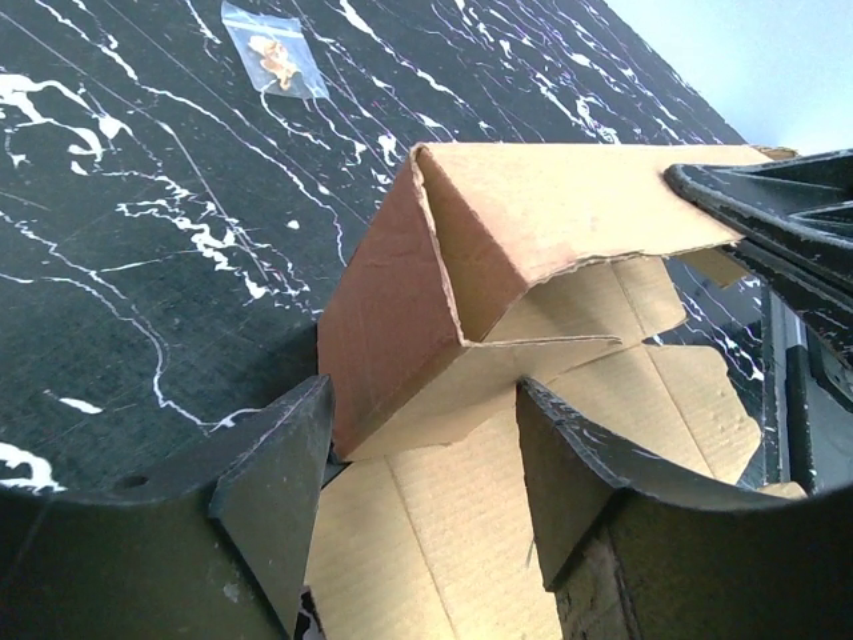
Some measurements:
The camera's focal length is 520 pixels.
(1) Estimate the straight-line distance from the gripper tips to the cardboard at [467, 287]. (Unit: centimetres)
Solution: 4.5 cm.
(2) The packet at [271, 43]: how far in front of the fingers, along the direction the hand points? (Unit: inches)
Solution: 7.5 in.
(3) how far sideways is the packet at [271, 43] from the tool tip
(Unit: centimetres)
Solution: 7.8 cm left.
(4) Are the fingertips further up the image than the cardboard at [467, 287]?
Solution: No.
